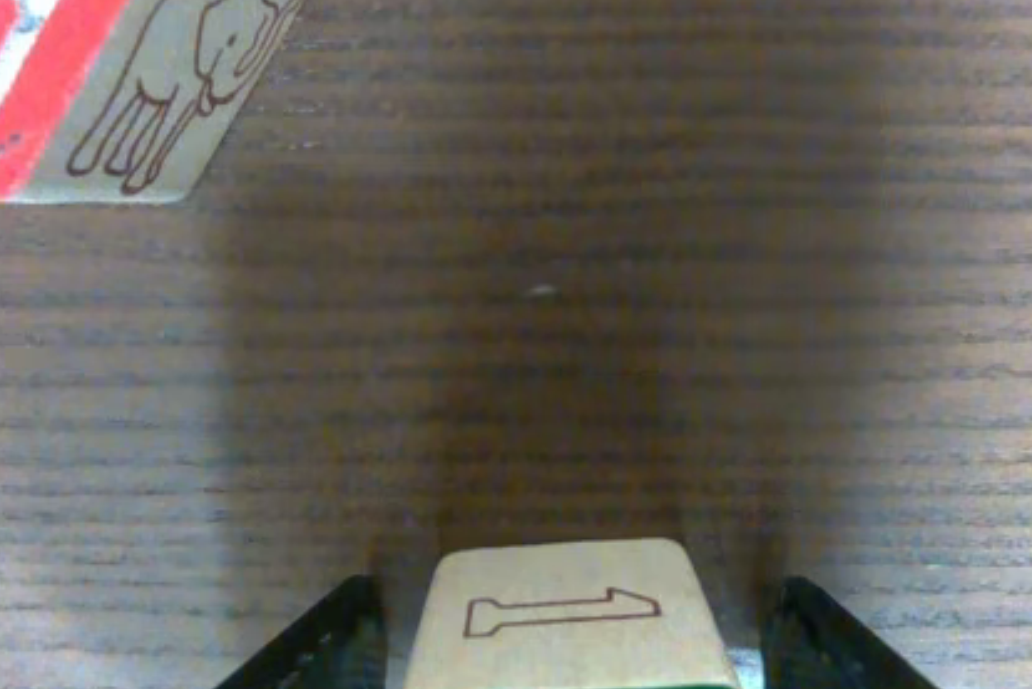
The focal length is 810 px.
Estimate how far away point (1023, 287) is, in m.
0.093
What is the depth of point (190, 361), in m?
0.091
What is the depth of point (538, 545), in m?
0.095
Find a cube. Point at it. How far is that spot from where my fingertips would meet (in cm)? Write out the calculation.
Where the fingertips would meet: pixel (559, 625), depth ~ 9.5 cm
Cube: pixel (570, 672), depth ~ 7.0 cm
Forward = object depth - fingertip depth = 7.0 - 9.5 = -2.5 cm
Right of the fingertips ~ 0.1 cm
Down from the fingertips ~ -0.5 cm
Distance = sqrt(forward**2 + right**2 + down**2) = sqrt((-2.5)**2 + 0.1**2 + (-0.5)**2) = 2.6 cm
